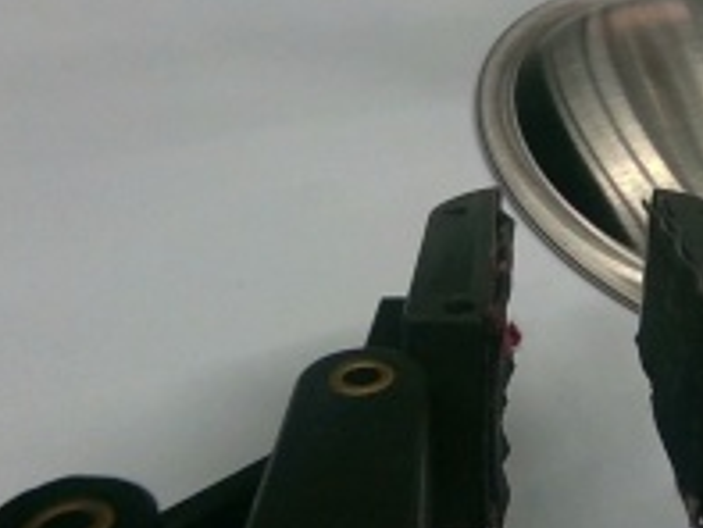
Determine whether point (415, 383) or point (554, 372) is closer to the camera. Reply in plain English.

Comparing point (415, 383) with point (554, 372), the nearer to the camera is point (415, 383).

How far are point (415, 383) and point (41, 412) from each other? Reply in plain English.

As the crow flies, point (415, 383) to point (41, 412) is 8.8cm.

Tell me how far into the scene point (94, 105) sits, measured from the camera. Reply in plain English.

Measured from the camera, point (94, 105) is 18.8cm away.

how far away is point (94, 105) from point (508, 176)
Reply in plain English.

A string stretched from point (508, 176) to point (94, 105) would measure 9.5cm.

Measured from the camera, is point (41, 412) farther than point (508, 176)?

no

